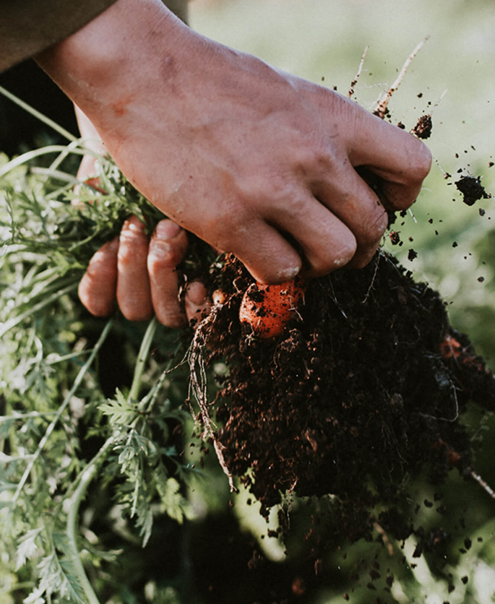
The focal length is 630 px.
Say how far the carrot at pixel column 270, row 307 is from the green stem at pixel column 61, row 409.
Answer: 0.136 m.
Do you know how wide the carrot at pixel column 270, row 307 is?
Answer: 0.029 m.
